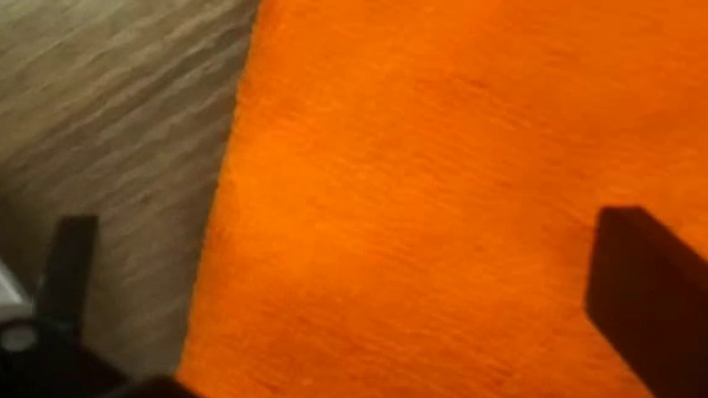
1. From where this photo was taken, how far away is the surface at (531, 200)?
about 19.3 cm
2. Looking at this photo, what's the depth of the surface at (690, 266)?
about 14.7 cm
3. please estimate depth for the surface at (472, 273)
about 19.9 cm
4. Determine whether the surface at (687, 20) or the surface at (350, 394) is closer to the camera.
the surface at (687, 20)
5. So how far away from us is the surface at (233, 64) in this picture?
about 19.6 cm
6. Please verify whether the lens is less than 30 cm from the surface at (305, 135).
yep
7. The surface at (687, 20) to the surface at (472, 273), how far?
about 6.4 cm
